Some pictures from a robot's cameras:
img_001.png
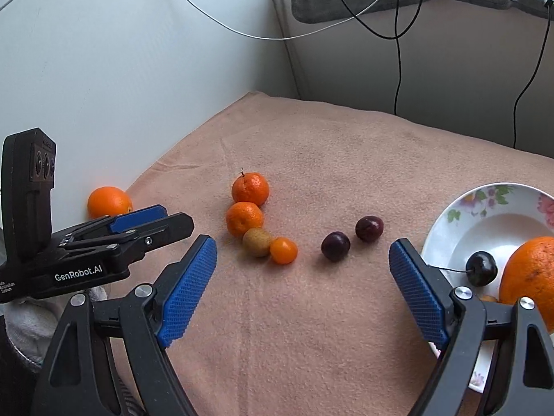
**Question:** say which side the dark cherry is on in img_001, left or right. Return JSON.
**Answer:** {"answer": "right"}

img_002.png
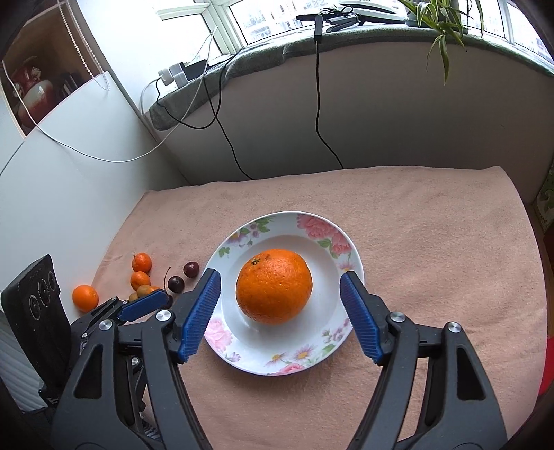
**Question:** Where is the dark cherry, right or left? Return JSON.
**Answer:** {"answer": "left"}

